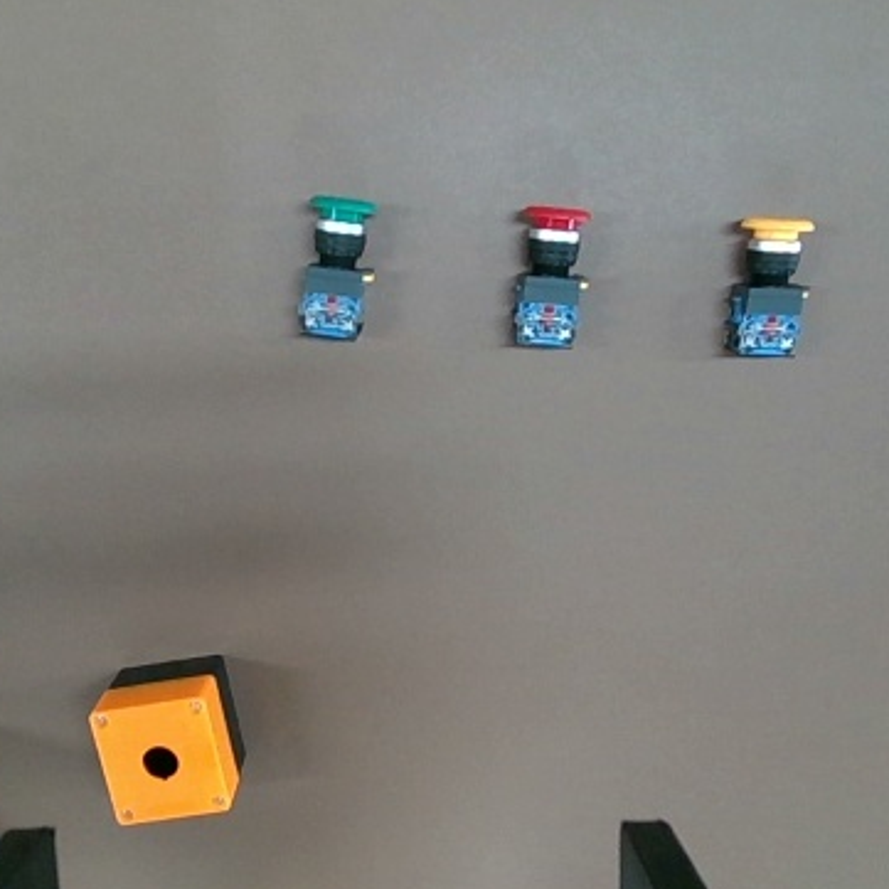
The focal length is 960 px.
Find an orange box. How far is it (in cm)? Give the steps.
Pixel: (163, 725)
Edge pixels: (156, 666), (179, 817)
Size in the image = √((179 - 156)² + (817 - 666)²) = 153 px
Physical size ≈ 9.5 cm
Depth = focal length · physical size / size in the image = 960 · 9.5 / 153 = 59.6 cm
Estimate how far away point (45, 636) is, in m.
0.618
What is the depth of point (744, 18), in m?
0.523
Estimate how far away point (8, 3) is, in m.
0.524
